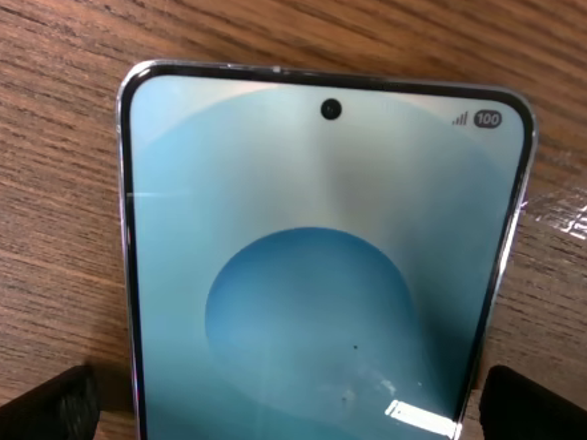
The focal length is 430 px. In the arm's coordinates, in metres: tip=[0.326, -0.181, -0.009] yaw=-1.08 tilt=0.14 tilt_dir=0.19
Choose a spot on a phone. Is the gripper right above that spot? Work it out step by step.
Phone: at (322, 188)
Going straight down, the gripper lands at: (290, 389)
Offset right in the image ≈ 0.005 m
Offset up in the image ≈ 0.046 m
Image right, in the arm's axes = (cos(yaw), sin(yaw)) = (cos(-1.08), sin(-1.08)) = (0.471, -0.882)
Image up, in the arm's axes = (-sin(yaw), cos(yaw)) = (0.882, 0.471)
Move = offset right · image right + offset up · image up = 0.005 · (0.471, -0.882) + 0.046 · (0.882, 0.471) = (0.043, 0.017) m
New position = tip + move = (0.326, -0.181) + (0.043, 0.017) = (0.369, -0.164) m
Distance to move = √(0.043² + 0.017²) = 0.046 m
Lined up (within 0.02 m)? 0.046 ≥ 0.02, so no
